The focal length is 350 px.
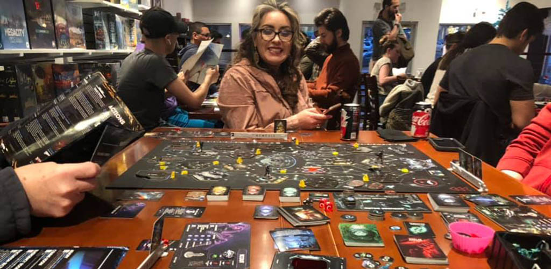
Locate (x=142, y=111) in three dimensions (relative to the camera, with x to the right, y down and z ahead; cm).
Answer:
(-91, -16, 238)

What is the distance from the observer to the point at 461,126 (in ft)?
7.25

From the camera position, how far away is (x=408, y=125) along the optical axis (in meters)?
3.71

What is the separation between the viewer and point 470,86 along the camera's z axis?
217cm

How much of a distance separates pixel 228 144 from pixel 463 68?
1.64 m

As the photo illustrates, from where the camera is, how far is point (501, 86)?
2062mm

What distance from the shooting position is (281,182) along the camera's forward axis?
1.10 meters

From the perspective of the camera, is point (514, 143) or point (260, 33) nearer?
point (514, 143)

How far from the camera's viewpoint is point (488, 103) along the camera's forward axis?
6.84 feet

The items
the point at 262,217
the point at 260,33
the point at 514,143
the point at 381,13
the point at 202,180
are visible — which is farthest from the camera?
the point at 381,13

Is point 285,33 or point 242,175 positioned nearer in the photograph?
point 242,175

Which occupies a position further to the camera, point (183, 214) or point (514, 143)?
point (514, 143)

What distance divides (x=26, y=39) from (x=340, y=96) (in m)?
2.26

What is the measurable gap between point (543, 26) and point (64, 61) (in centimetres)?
351

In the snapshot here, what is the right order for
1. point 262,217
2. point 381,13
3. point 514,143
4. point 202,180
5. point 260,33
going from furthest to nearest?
1. point 381,13
2. point 260,33
3. point 514,143
4. point 202,180
5. point 262,217

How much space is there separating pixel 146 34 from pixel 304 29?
20.6 ft

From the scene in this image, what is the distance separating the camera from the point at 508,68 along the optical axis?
6.75 feet

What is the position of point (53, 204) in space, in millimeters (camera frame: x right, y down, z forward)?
(-515, 161, 806)

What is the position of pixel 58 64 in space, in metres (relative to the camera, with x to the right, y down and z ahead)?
(-1.54, -0.50, 2.47)

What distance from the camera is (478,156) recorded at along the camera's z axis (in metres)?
2.06

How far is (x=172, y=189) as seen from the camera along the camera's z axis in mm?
1050

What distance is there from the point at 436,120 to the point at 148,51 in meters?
2.07

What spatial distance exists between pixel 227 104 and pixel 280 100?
32 cm
